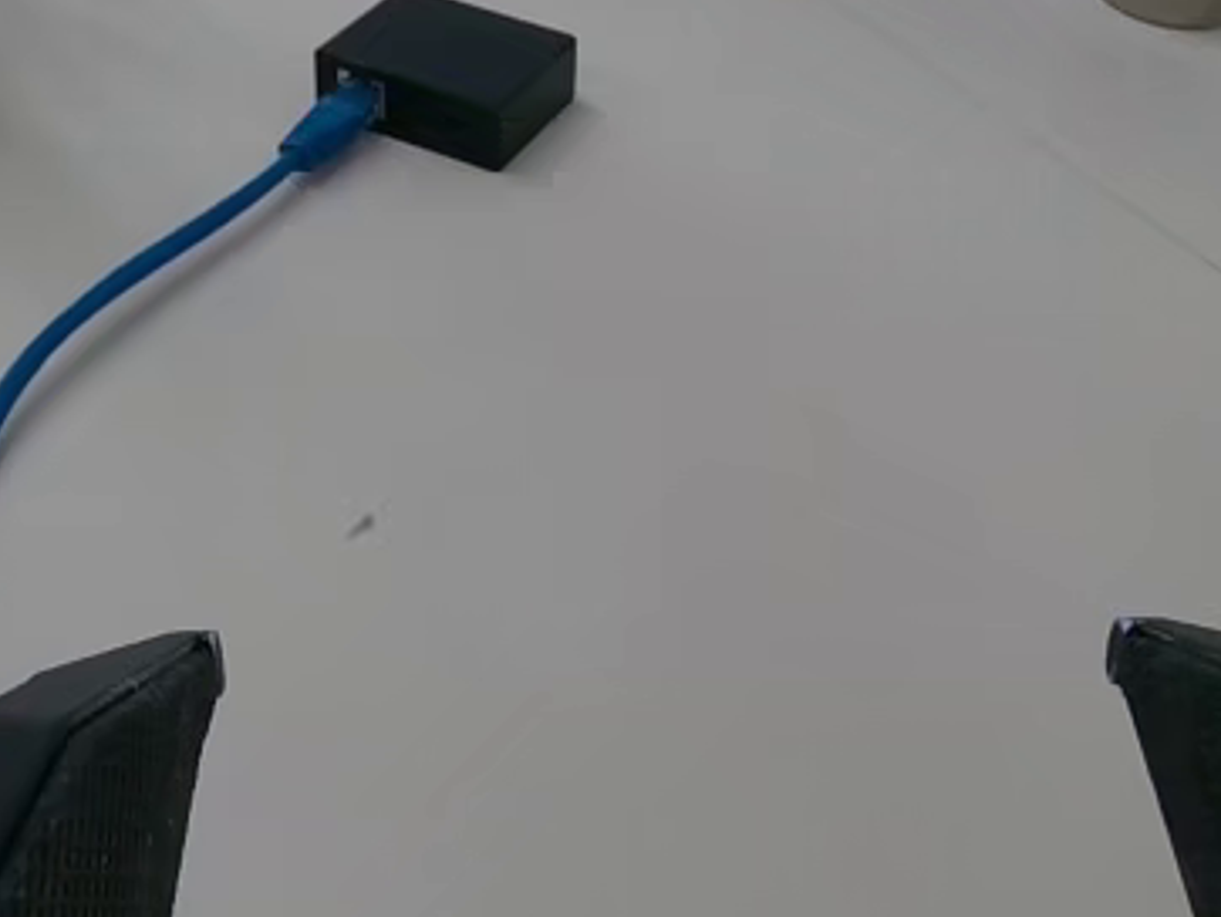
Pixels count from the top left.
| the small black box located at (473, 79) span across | 2.3 in. |
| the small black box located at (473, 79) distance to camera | 12.9 in. |
